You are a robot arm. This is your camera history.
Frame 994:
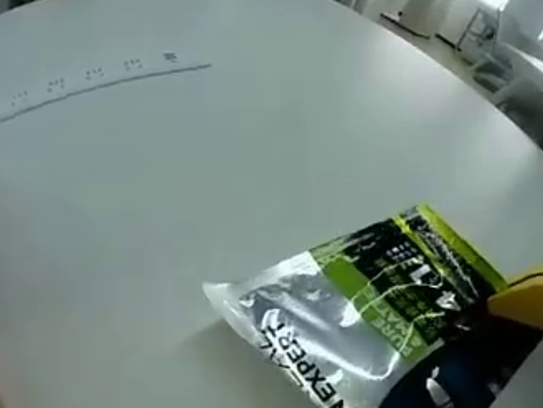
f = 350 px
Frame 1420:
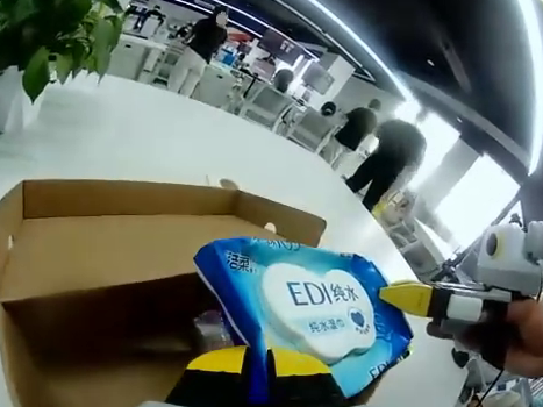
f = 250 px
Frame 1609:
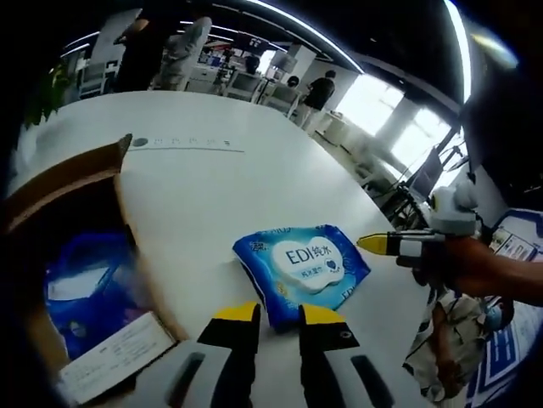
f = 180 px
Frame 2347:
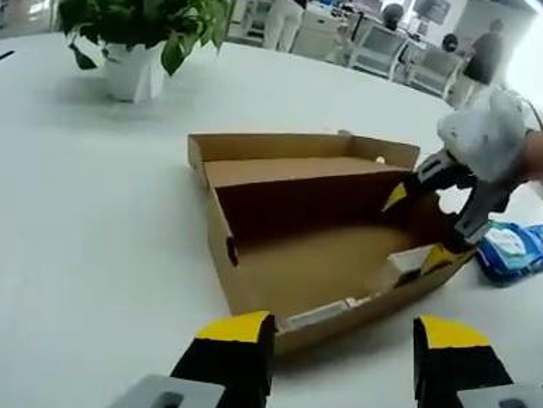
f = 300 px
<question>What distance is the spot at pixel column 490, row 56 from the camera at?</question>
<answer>About 2323 mm from the camera.</answer>
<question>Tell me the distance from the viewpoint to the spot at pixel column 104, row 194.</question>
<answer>It's roughly 361 mm from the lens.</answer>
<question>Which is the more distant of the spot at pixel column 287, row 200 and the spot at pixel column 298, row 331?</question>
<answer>It would be the spot at pixel column 287, row 200.</answer>
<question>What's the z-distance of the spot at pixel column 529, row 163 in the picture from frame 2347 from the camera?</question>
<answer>Roughly 208 mm from the viewpoint.</answer>
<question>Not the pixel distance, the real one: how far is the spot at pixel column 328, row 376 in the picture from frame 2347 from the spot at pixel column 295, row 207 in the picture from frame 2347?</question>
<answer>The distance is about 193 mm.</answer>
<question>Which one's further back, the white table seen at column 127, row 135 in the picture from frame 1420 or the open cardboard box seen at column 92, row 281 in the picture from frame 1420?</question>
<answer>That's the white table.</answer>
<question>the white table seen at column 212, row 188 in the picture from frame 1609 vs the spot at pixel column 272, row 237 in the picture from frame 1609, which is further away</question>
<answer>The white table seen at column 212, row 188 in the picture from frame 1609 is more distant.</answer>
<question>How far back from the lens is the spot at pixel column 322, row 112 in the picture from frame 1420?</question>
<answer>Maybe 2763 mm.</answer>
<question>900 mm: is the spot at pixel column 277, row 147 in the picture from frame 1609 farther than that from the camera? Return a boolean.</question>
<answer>False</answer>
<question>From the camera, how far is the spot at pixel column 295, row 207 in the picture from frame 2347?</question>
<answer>It's 350 mm away.</answer>
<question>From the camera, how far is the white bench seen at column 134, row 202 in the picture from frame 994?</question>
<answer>It's 205 mm away.</answer>
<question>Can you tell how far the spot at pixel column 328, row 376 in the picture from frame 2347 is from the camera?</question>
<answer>The camera is 252 mm from the spot at pixel column 328, row 376 in the picture from frame 2347.</answer>
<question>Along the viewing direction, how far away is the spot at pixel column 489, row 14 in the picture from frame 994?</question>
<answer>Close to 3109 mm.</answer>
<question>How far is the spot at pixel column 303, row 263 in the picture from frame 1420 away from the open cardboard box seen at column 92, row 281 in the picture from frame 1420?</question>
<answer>~139 mm</answer>
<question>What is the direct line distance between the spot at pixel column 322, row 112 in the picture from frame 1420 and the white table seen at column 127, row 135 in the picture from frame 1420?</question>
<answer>That's roughly 2694 mm.</answer>
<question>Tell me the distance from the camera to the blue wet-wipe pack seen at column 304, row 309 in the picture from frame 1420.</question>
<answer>Estimated at 130 mm.</answer>
